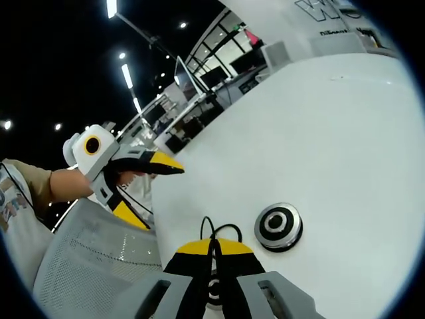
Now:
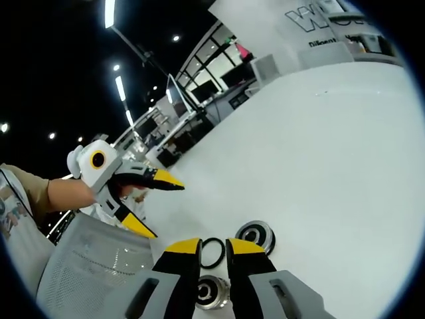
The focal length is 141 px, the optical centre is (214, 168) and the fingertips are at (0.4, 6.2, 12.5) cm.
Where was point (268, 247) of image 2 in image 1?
[295, 236]
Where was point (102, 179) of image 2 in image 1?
[97, 166]
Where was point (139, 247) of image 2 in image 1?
[144, 234]
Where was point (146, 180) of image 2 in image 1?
[142, 164]
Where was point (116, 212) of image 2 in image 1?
[109, 201]
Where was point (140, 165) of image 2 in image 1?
[138, 148]
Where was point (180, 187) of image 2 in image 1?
[180, 170]
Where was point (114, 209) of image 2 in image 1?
[107, 197]
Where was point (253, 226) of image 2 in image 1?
[278, 210]
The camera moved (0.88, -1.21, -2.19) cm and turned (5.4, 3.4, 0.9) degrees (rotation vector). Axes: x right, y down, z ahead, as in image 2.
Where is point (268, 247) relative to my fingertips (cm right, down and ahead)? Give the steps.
Match in image 1: (295, 236)
Lens distortion: too large to triangulate
Depth by eye ≈ 11.2 cm
Right of the camera ≈ 5.1 cm
Down from the camera ≈ 7.5 cm
Offset = (right, down, depth) - fingertips = (5.1, 7.5, 11.2) - (0.4, 6.2, 12.5) = (4.7, 1.3, -1.3) cm
Would closing now pinch that exact spot? maybe
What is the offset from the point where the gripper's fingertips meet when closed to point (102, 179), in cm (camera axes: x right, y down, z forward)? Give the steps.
Match in image 1: (97, 166)
Lens distortion: too large to triangulate
Depth by eye ≈ 16.9 cm
Right of the camera ≈ -17.5 cm
Down from the camera ≈ 1.8 cm
Offset = (right, down, depth) - fingertips = (-17.5, 1.8, 16.9) - (0.4, 6.2, 12.5) = (-17.9, -4.4, 4.4) cm
Would closing now pinch that exact spot? no
